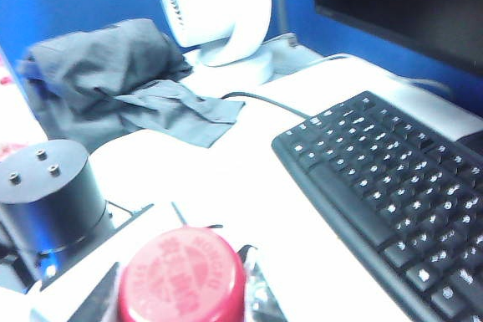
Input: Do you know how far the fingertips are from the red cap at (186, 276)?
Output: 0.6 cm.
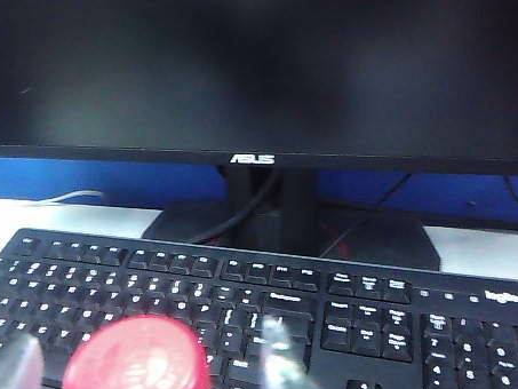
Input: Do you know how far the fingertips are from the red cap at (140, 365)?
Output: 2.0 cm.
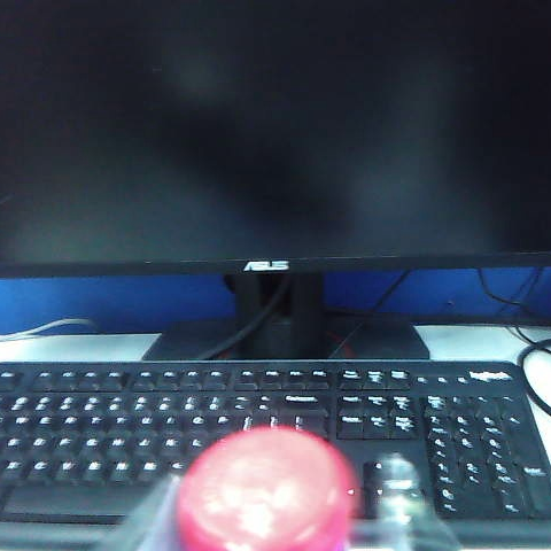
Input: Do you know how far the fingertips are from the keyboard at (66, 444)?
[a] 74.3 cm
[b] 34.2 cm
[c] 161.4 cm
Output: b
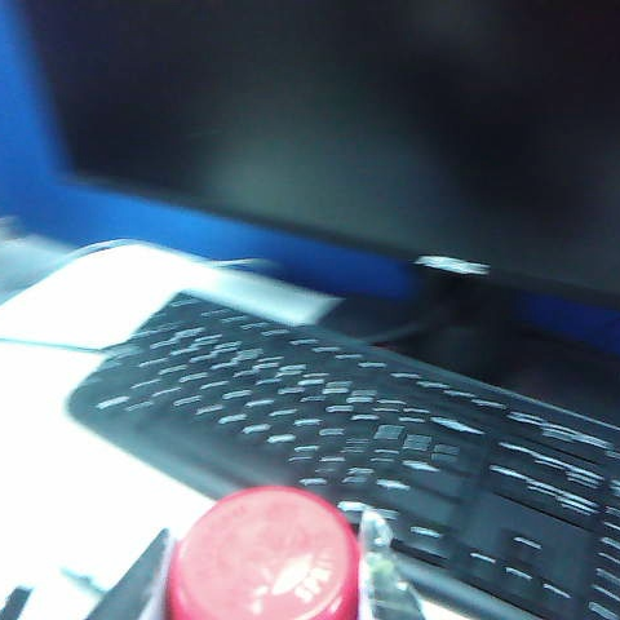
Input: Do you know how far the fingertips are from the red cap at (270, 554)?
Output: 0.4 cm.
